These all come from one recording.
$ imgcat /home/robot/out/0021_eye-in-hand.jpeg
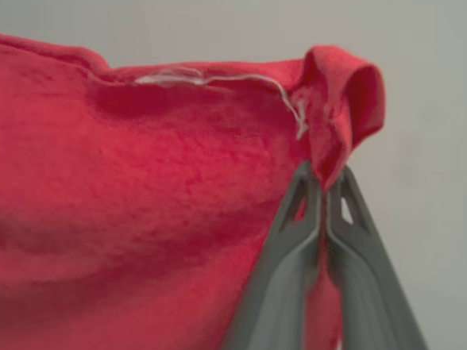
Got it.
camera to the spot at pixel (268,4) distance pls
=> I'd say 13.4 inches.
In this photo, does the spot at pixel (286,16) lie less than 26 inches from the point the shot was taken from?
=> Yep.
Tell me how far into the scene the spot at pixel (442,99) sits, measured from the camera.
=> Roughly 12.0 inches from the viewpoint.
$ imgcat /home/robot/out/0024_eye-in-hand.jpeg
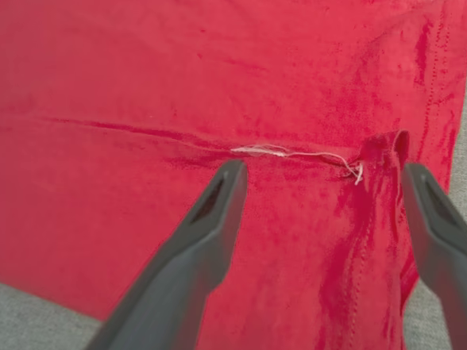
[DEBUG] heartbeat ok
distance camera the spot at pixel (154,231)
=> It's roughly 7.7 inches from the lens.
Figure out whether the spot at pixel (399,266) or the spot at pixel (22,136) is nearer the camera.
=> Should be the spot at pixel (399,266).
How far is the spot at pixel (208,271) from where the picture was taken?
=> Depth: 3.4 inches.
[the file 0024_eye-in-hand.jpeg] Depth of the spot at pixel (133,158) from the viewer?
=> 8.7 inches from the camera.
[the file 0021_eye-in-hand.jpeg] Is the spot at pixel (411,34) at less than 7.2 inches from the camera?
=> Nope.
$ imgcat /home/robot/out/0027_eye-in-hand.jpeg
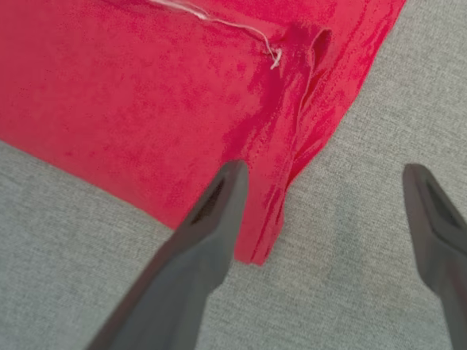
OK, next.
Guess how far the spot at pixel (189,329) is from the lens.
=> Depth: 3.1 inches.
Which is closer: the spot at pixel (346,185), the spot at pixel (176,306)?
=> The closer one is the spot at pixel (176,306).
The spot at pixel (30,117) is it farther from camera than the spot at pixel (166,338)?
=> Yep.
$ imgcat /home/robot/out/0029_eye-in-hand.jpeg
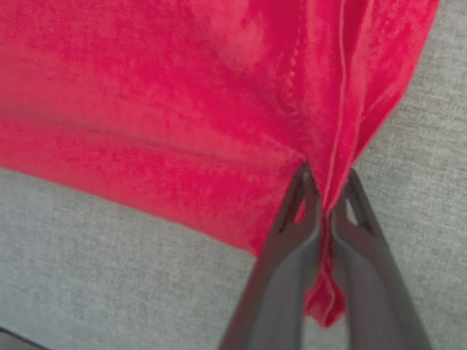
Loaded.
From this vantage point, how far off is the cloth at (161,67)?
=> Roughly 4.8 inches.
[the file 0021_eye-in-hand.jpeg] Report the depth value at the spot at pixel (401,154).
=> It's 13.4 inches away.
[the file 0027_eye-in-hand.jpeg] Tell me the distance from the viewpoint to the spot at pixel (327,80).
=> The camera is 6.7 inches from the spot at pixel (327,80).
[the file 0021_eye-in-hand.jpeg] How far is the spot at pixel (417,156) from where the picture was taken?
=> Its depth is about 13.1 inches.
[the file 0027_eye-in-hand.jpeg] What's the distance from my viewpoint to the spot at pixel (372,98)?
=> Somewhere near 6.9 inches.
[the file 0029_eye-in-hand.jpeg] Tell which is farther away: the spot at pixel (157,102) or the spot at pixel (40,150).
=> The more distant is the spot at pixel (40,150).
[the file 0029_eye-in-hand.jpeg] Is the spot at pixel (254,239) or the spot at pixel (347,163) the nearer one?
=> Should be the spot at pixel (347,163).
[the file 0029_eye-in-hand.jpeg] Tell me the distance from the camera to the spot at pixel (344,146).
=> Around 3.7 inches.
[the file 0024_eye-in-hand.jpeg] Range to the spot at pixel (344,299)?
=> It's roughly 5.8 inches from the lens.
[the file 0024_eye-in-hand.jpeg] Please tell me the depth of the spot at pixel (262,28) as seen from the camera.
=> About 9.7 inches from the camera.
